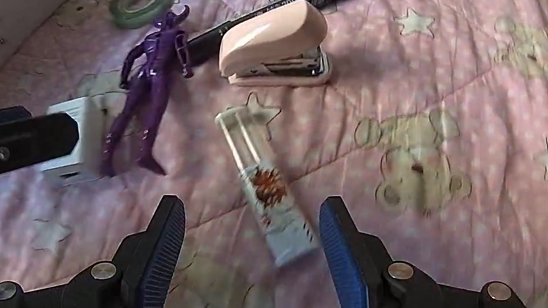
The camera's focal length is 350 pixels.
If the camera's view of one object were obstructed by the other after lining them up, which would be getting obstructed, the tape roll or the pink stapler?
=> the tape roll
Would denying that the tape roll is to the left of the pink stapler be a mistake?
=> yes
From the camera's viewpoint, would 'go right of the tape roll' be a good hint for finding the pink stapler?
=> yes
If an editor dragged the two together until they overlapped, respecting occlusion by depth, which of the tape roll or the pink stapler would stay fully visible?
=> the pink stapler
